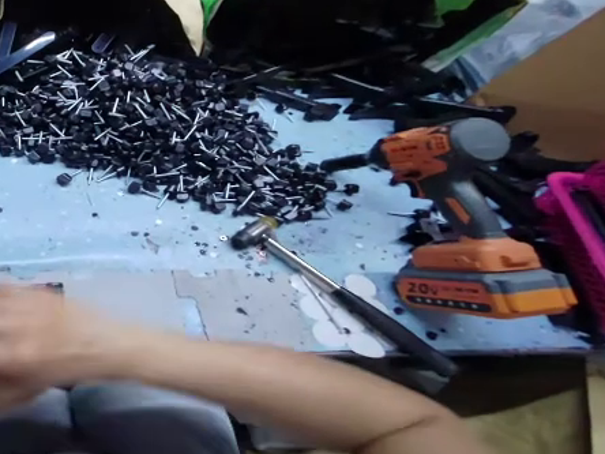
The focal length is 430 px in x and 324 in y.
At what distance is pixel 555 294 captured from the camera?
57.2 centimetres

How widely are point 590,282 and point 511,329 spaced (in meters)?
0.130

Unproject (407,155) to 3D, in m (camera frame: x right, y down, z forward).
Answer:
(0.100, -0.104, 0.572)

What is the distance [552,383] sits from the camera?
88.6 cm

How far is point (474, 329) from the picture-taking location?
0.656m

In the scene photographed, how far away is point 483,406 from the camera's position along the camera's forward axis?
34.31 inches

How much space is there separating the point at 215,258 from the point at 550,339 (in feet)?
1.230

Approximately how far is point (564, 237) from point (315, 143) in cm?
31.3

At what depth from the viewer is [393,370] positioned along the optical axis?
98.8 cm

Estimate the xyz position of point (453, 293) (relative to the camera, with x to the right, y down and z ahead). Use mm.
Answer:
(126, 81, 572)

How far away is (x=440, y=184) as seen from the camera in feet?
1.904

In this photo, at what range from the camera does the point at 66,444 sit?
409 millimetres

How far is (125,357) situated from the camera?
10.48 inches

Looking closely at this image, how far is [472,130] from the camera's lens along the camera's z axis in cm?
53.1

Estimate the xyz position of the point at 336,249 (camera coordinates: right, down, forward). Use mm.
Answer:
(34, 35, 636)
